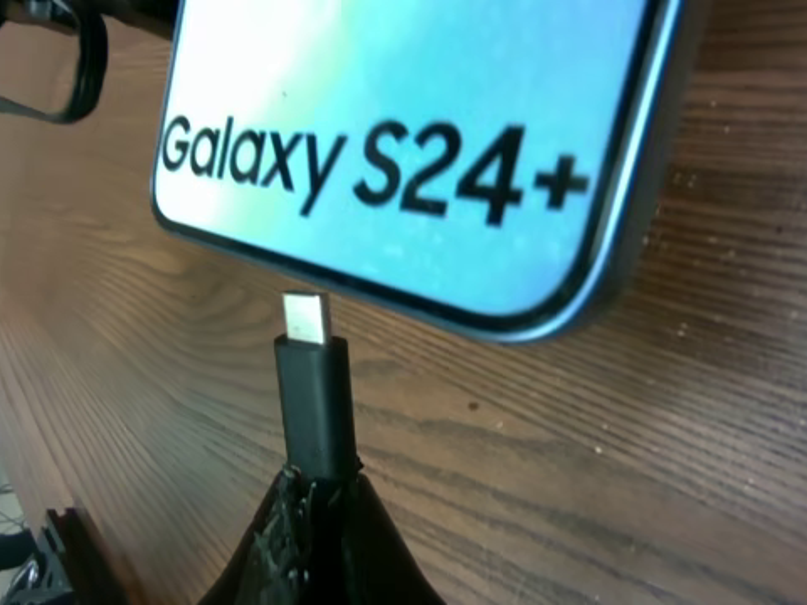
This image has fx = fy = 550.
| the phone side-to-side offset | 8 mm to the right. |
